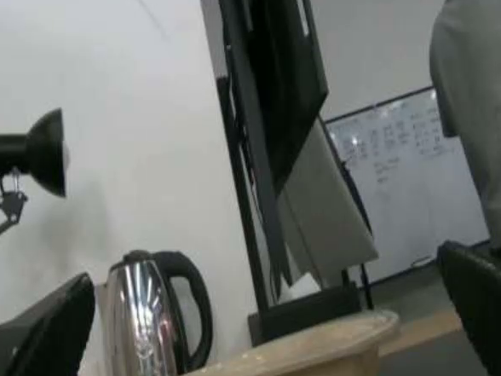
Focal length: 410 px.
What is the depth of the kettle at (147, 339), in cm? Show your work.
Actual size ≈ 20.0 cm
Edges: (104, 342), (212, 337)
Size in the image = √((212 - 104)² + (342 - 337)²) = 108 px
Depth = focal length · actual size / size in the image = 410 · 20.0 / 108 = 75.9 cm
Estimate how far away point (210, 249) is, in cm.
89.5
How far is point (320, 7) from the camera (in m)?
3.161
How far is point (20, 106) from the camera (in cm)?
91.8
